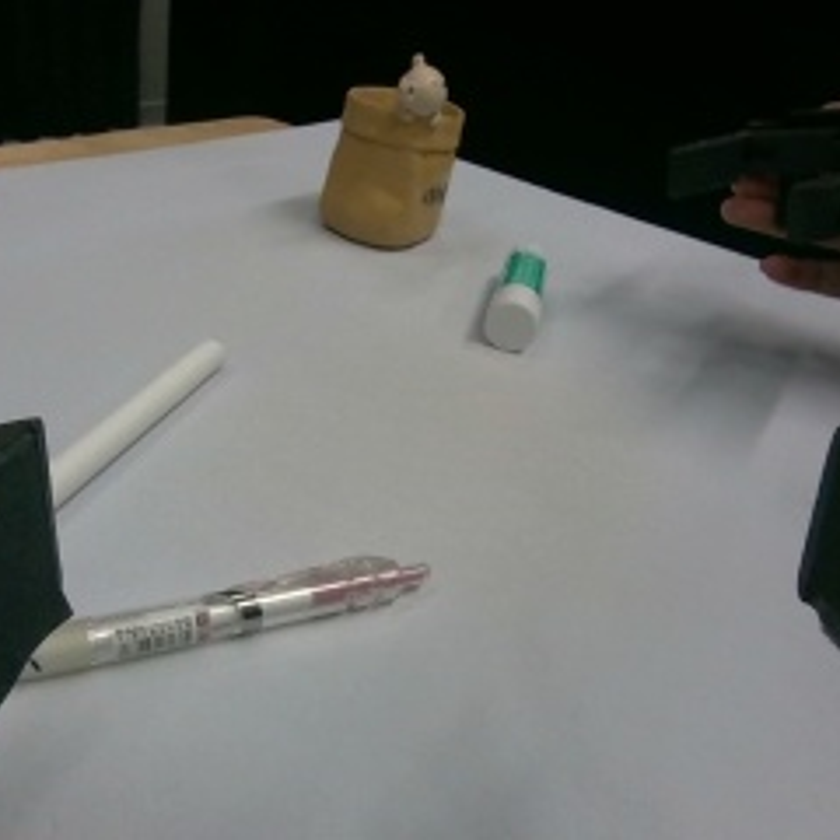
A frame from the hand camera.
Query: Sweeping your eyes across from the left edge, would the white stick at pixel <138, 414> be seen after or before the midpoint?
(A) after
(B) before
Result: B
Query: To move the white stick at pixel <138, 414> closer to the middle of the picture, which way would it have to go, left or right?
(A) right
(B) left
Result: A
